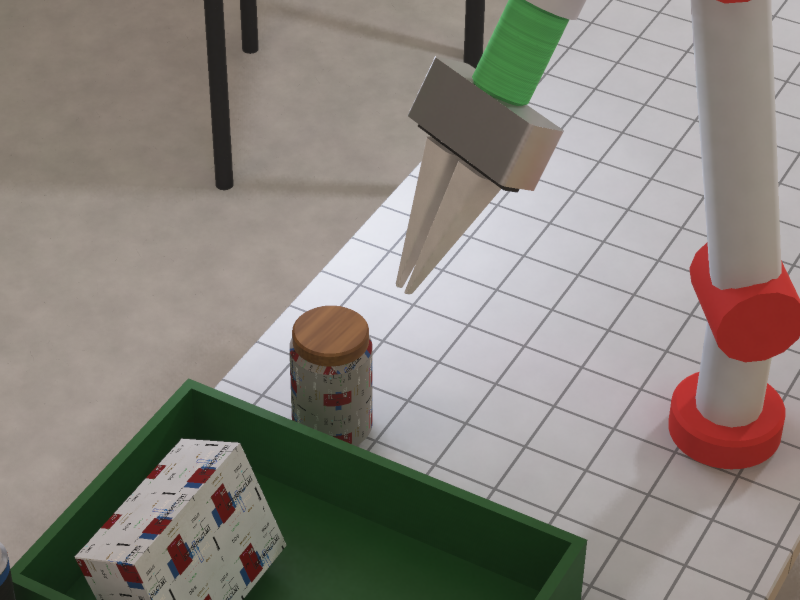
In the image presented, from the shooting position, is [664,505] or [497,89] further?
[664,505]

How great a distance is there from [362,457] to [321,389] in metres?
0.084

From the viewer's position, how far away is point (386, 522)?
1675 millimetres

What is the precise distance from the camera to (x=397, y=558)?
1652 millimetres

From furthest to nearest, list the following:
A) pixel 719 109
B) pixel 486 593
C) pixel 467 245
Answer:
pixel 467 245, pixel 486 593, pixel 719 109

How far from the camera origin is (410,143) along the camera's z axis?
3178mm

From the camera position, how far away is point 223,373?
2.765 metres

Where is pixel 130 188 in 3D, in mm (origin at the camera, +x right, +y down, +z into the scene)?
(-420, -174, 3081)

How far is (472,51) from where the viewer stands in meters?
2.889

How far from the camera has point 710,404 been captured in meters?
1.724

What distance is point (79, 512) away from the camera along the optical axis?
5.233 feet

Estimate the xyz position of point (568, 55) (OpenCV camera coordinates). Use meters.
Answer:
(0.190, -0.275, 2.227)

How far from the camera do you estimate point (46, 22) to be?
3.434 metres

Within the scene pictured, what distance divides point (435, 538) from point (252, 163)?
155.9 cm

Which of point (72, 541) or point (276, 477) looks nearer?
point (72, 541)

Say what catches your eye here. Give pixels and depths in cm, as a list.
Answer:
- box (186, 531): 153.0 cm

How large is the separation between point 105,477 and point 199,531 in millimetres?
120

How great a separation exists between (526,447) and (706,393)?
0.166m
